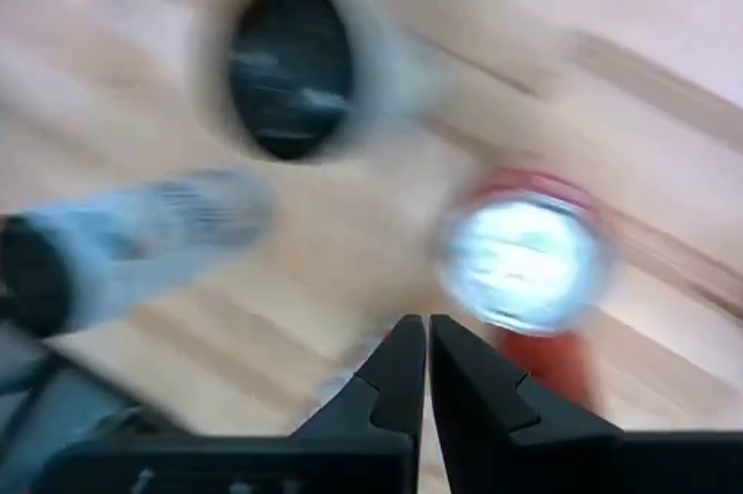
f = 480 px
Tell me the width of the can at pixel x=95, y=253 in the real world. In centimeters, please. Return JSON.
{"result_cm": 5.3}
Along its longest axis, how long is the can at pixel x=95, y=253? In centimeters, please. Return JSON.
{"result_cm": 15.1}
